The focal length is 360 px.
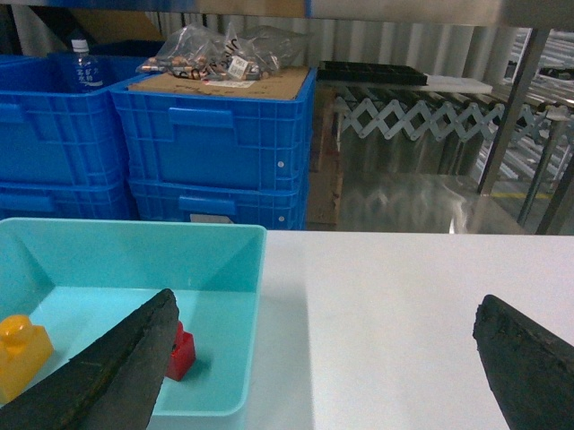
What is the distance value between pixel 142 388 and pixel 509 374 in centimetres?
8.4

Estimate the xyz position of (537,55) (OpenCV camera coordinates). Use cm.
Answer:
(78.5, -53.6, 113.9)

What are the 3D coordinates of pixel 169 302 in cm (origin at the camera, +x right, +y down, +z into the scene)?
(-3.2, 2.1, 9.6)

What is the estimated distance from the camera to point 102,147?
23.86 inches

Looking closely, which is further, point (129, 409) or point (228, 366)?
point (228, 366)

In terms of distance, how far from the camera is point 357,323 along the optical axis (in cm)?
44.3

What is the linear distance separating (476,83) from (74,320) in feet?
6.079

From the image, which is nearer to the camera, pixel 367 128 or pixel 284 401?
pixel 284 401

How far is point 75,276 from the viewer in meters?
0.463

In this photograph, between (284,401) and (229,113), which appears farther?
(229,113)

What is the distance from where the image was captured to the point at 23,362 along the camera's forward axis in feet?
1.109

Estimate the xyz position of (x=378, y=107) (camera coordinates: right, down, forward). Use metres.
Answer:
(0.362, -0.483, 1.496)

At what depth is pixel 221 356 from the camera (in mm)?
384

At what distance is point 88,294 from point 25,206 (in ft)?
0.970

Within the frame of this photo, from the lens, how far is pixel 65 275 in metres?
0.462

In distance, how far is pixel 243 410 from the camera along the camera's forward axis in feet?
0.789

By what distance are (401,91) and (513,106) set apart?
1.520ft

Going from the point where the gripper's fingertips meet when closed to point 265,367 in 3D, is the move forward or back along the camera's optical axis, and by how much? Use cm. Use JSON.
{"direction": "forward", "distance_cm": 27.8}

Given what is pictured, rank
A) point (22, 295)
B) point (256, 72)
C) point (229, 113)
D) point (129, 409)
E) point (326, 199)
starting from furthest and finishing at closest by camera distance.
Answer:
point (326, 199) → point (256, 72) → point (229, 113) → point (22, 295) → point (129, 409)

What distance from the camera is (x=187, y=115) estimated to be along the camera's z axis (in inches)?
22.55

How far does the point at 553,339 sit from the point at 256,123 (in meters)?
0.549

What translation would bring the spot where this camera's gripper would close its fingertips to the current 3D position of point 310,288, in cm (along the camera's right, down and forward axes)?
(1.8, 6.5, 39.3)

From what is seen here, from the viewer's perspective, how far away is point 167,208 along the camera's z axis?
68.1 cm

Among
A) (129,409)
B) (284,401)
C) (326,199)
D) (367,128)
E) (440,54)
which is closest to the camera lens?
(129,409)

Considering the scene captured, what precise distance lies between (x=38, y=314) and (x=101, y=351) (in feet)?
1.464

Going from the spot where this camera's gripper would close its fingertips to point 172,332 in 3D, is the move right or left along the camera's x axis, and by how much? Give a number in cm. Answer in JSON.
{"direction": "left", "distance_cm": 4.1}

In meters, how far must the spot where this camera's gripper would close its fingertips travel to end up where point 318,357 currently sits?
0.320
